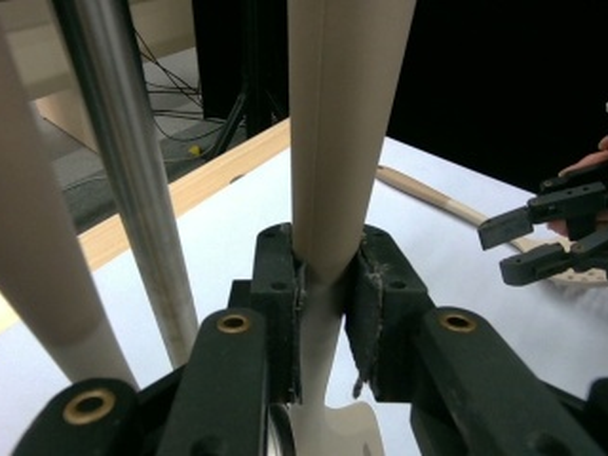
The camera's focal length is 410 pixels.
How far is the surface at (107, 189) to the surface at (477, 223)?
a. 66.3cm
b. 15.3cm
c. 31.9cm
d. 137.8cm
d. 137.8cm
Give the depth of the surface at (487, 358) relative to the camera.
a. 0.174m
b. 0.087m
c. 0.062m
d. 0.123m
c. 0.062m
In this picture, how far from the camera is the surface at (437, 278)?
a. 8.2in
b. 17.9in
b. 17.9in
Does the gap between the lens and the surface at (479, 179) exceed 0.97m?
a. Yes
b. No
b. No
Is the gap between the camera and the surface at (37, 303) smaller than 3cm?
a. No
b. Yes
a. No
